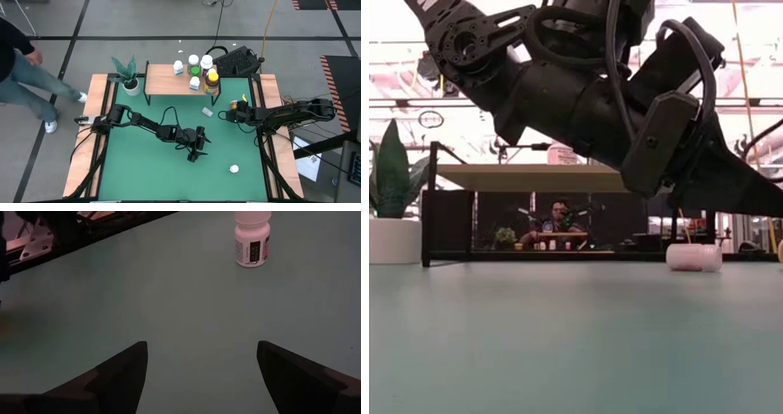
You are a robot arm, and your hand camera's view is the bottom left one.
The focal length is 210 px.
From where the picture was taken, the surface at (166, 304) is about 21.3cm away.
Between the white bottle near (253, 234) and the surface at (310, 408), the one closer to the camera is the surface at (310, 408).
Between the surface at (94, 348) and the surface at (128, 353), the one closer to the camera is the surface at (128, 353).
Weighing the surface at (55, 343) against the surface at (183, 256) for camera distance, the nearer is the surface at (55, 343).
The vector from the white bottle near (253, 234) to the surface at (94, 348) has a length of 18.5cm.
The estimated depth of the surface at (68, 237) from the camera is 32.3cm.
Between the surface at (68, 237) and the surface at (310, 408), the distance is 36.6cm.
